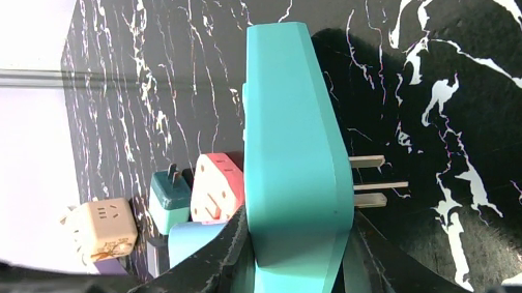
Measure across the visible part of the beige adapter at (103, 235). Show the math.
Physical span ≈ 7.5 cm
Endpoints: (93, 200), (110, 257)
Span in the image = √((110 - 93)² + (257 - 200)²) = 59 px
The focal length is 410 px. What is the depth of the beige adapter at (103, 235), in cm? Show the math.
Distance from the camera = focal length · physical span / span in the image = 410 · 7.5 / 59 = 52.1 cm
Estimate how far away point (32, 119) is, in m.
0.846
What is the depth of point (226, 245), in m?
0.104
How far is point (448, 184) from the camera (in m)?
0.163
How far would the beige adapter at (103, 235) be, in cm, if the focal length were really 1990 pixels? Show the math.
Distance from the camera = focal length · physical span / span in the image = 1990 · 7.5 / 59 = 253.0 cm
